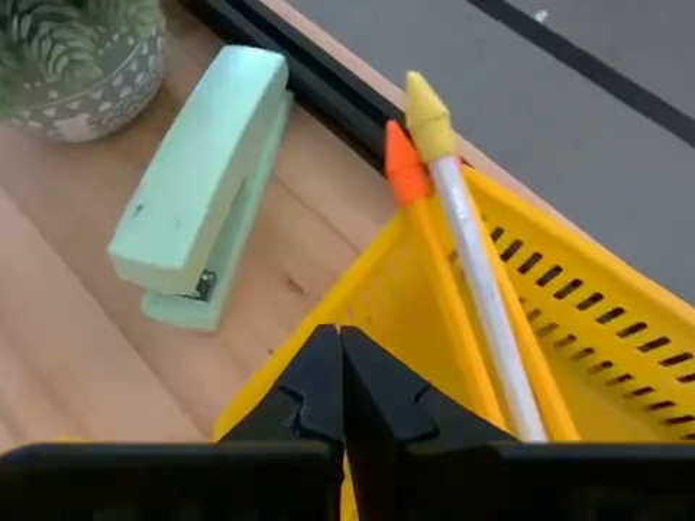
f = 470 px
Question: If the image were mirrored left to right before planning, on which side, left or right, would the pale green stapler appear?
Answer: Right

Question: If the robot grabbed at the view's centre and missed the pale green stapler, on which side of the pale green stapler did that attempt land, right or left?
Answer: Right

